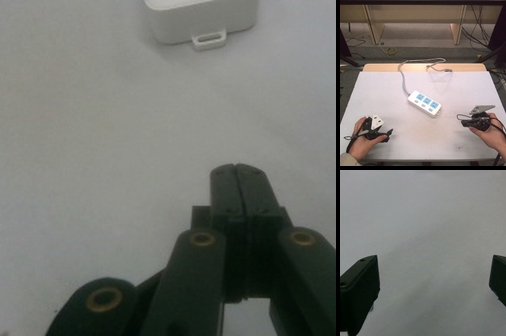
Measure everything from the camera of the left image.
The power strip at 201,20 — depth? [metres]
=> Approximately 0.184 metres
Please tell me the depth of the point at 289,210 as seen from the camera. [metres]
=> Approximately 0.146 metres
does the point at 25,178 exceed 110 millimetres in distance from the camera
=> Yes
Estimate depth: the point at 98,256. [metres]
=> Approximately 0.157 metres
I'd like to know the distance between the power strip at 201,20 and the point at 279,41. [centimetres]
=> Approximately 5.2 centimetres
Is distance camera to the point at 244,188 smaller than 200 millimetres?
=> Yes
